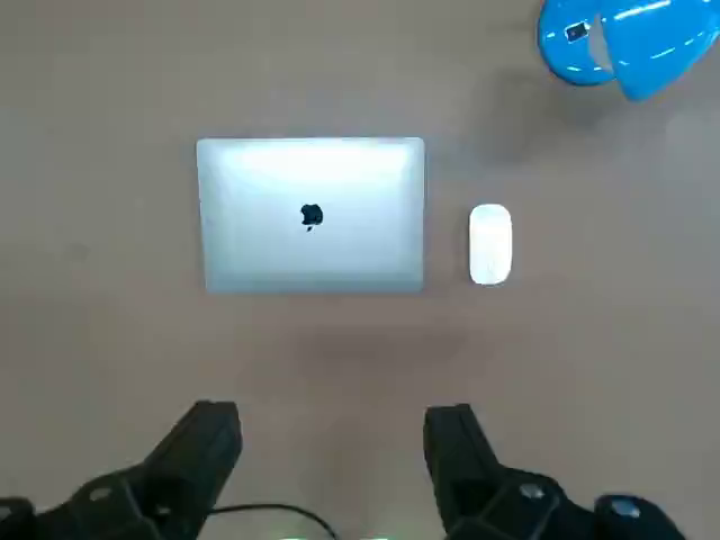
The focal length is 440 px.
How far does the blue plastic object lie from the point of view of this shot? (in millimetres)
Depth: 307 millimetres.
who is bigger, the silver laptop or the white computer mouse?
The silver laptop is the larger one.
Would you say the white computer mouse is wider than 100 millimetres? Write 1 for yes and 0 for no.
0
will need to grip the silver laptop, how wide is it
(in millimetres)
208 millimetres wide.
